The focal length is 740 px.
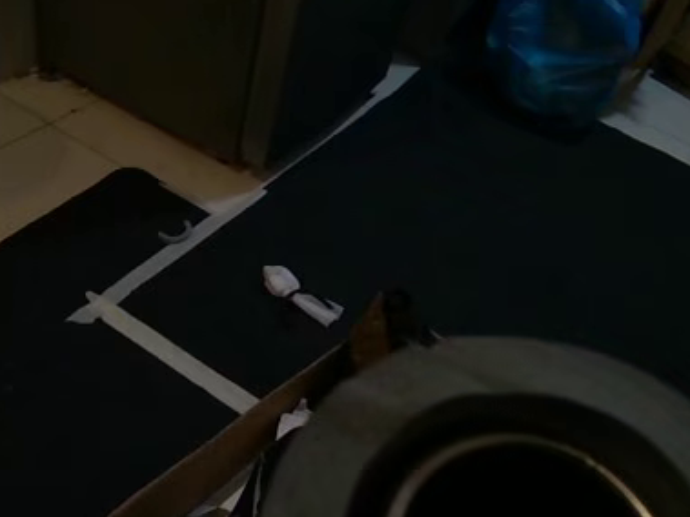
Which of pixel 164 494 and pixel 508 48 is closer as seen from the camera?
pixel 164 494

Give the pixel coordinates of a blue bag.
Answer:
(563, 35)

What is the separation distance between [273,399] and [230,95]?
58.7 centimetres

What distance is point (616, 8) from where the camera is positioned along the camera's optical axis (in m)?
1.433

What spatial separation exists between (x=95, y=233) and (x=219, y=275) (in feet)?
0.588

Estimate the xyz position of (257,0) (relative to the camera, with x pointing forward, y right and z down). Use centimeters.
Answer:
(100.7, -11.8, -34.2)

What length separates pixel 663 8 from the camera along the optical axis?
1.520m

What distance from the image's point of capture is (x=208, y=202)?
110.7 centimetres

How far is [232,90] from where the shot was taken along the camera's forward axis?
109.9 cm

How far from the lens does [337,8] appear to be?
43.55 inches

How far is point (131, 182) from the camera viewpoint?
1.094 metres

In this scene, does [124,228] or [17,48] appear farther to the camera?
[17,48]

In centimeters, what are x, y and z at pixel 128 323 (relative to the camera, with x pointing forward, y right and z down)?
(89.4, -26.8, 8.0)

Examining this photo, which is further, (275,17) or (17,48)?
(17,48)

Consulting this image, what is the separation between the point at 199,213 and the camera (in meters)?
1.081

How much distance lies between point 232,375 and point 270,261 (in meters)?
0.219

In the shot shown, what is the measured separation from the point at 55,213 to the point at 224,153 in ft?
0.932

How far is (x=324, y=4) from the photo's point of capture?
3.483ft
